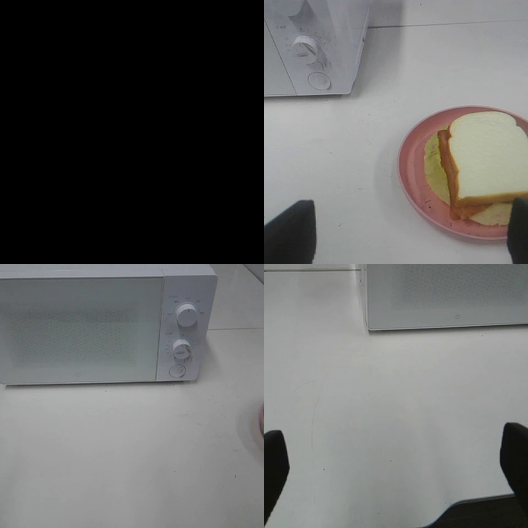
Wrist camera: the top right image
Moving straight along its axis, the tool tip reaches the level of the pink round plate @ (x=412, y=168) after 286 mm.
The gripper's remaining advance to be level with the sandwich @ (x=495, y=161) is 242 mm.
To line the gripper up with the pink round plate @ (x=412, y=168), it needs to move 7 mm to the right.
Measured sideways from the fingers, the position of the sandwich @ (x=495, y=161) is 104 mm to the right.
